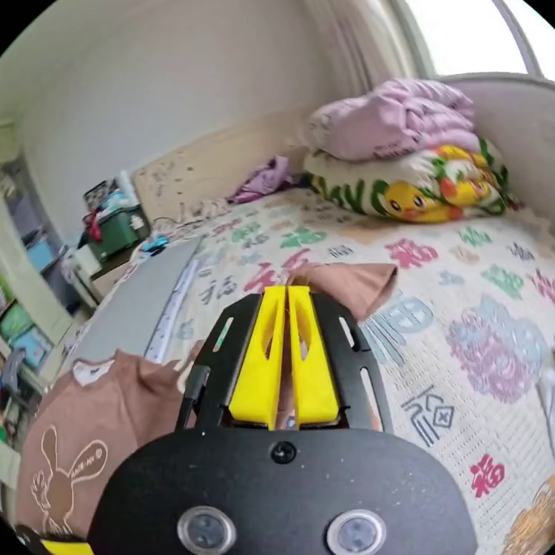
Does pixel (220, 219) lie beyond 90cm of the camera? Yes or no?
yes
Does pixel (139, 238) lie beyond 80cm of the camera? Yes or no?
yes
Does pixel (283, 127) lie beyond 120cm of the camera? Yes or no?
yes
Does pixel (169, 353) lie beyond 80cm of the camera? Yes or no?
no
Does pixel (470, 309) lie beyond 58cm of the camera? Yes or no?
no
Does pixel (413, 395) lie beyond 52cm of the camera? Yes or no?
no
